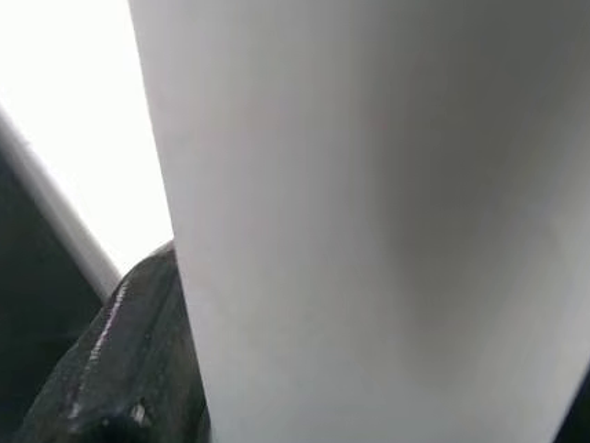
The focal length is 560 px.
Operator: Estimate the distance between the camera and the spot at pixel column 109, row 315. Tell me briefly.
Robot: 6.4 centimetres, roughly.
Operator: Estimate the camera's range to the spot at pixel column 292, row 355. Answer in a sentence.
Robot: It's about 5.2 centimetres away.
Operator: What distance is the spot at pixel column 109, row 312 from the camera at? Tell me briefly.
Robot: Roughly 6.5 centimetres from the viewpoint.
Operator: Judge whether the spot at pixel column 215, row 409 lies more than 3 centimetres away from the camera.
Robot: yes
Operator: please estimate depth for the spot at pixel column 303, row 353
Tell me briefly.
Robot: Somewhere near 5.2 centimetres.
